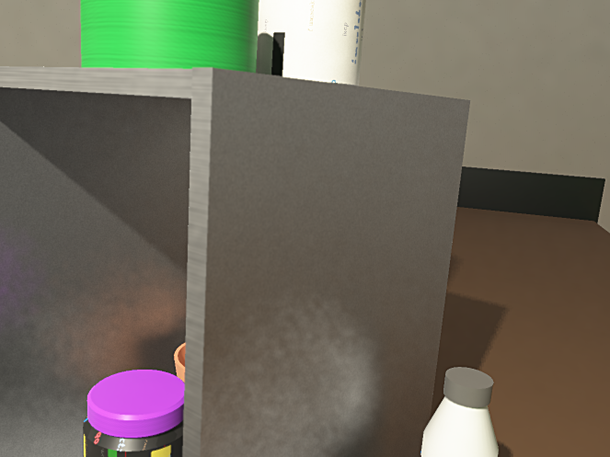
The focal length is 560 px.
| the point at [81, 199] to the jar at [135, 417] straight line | 185 millimeters |
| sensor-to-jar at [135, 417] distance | 319 millimeters |
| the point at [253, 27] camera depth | 318 millimeters |
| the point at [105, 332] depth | 467 millimeters |
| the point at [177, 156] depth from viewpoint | 495 millimeters |
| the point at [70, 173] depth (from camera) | 416 millimeters |
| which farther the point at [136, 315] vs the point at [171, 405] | The point at [136, 315] |
